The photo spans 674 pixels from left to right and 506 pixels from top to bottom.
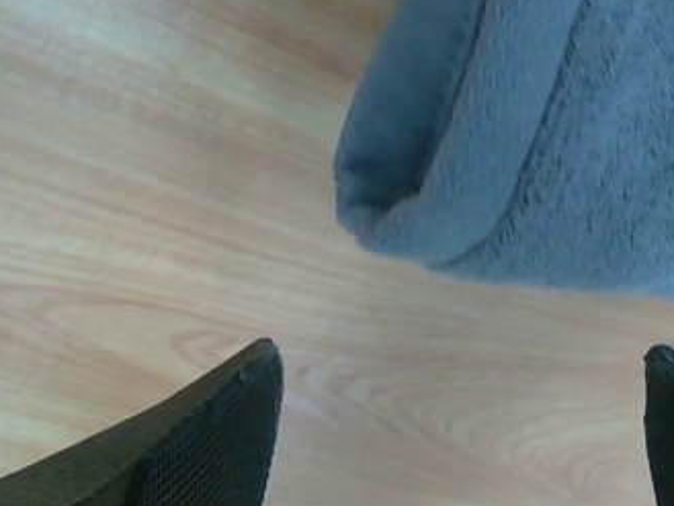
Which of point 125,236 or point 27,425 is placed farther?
point 27,425

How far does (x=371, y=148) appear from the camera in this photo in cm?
12.8

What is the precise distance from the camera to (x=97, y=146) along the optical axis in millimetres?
164

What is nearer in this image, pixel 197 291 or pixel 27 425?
pixel 197 291

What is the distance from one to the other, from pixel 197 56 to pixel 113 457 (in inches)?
3.20

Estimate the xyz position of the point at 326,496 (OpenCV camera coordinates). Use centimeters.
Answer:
(-0.3, 7.3, 24.2)

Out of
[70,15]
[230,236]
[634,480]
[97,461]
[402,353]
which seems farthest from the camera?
[634,480]

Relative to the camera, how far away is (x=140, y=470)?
0.092 meters

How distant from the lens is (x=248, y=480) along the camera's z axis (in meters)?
0.132

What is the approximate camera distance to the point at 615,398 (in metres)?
0.215

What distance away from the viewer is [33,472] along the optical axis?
0.094 metres

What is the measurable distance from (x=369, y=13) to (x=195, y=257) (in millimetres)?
68

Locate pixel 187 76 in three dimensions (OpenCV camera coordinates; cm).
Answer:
(-2.7, -3.3, 15.4)

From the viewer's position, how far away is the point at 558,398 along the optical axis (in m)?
0.215

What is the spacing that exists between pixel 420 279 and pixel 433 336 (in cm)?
2.0

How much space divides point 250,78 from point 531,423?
4.99 inches

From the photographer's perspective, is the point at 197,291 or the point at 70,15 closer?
the point at 70,15

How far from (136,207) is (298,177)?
0.034 meters

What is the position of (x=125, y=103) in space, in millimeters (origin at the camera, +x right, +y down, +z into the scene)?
(-39, -28, 158)

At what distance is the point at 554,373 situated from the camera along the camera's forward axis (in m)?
0.208

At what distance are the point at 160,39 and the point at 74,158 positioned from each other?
0.106 feet

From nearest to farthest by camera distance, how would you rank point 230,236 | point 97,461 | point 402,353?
point 97,461 → point 230,236 → point 402,353

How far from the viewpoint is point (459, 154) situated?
0.374ft
